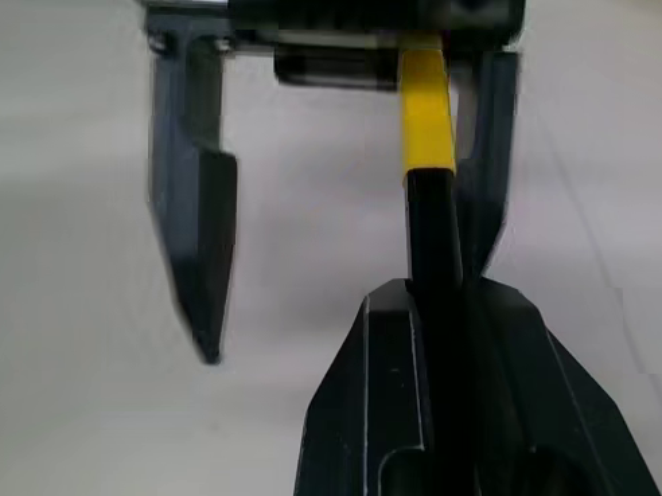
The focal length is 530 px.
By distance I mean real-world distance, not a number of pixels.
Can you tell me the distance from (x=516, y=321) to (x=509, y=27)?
0.07 metres

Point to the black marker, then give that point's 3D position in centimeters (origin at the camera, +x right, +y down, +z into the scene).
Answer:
(435, 241), at (1.8, -0.1, 9.2)

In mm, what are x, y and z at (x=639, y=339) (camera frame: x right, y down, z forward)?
(155, 46, 256)

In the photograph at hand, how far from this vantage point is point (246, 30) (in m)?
0.11

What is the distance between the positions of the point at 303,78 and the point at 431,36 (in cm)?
3.6

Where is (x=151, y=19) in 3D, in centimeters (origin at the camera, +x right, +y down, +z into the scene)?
(-3.9, -5.0, 12.0)

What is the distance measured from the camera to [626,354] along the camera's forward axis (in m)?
0.25

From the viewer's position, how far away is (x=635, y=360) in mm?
250

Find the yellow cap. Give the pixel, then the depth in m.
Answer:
(425, 110), 0.104 m

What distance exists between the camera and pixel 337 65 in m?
0.13

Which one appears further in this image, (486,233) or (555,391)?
(486,233)

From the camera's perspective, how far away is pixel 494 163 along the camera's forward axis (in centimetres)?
11.8

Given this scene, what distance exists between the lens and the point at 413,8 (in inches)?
3.88

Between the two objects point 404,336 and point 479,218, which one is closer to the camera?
point 404,336

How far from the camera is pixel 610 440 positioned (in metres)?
0.06

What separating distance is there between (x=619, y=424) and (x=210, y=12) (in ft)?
0.36

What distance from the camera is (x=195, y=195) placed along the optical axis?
11.7 centimetres

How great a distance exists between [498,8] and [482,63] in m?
0.01
